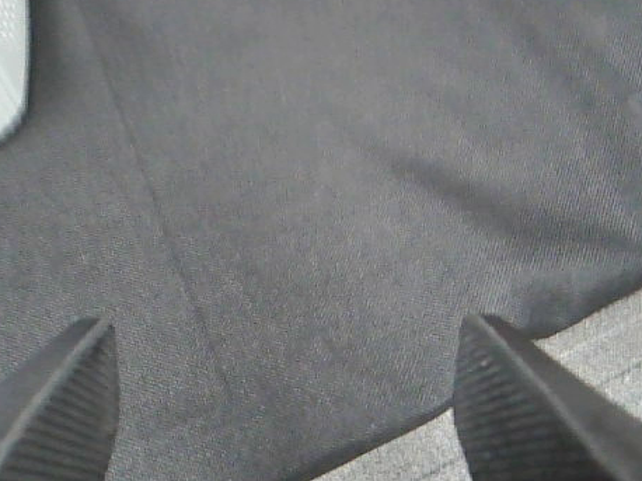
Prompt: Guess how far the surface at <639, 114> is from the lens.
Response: 414 mm.

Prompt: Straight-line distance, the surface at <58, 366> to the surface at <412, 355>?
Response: 257 mm.

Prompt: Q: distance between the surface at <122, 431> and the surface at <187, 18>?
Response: 276 mm.

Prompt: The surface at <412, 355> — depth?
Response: 337 mm.

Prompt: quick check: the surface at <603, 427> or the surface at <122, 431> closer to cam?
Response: The surface at <603, 427>.

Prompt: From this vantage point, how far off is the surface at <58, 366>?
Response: 96 mm.

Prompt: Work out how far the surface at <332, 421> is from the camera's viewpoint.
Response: 321 mm.

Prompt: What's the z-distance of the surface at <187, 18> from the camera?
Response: 459 mm.

